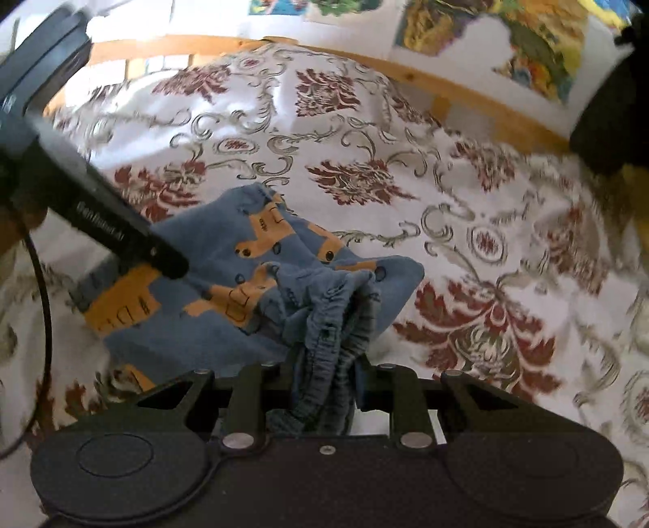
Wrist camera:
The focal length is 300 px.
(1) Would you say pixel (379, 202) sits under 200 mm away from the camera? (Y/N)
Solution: N
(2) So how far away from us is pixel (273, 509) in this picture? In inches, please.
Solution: 1.5 in
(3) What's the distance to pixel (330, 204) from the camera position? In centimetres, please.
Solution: 35.3 cm
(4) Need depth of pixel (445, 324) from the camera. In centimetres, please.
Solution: 23.5 cm
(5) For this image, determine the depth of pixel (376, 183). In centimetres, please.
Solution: 41.8 cm
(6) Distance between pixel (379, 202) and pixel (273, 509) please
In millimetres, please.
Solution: 373 mm
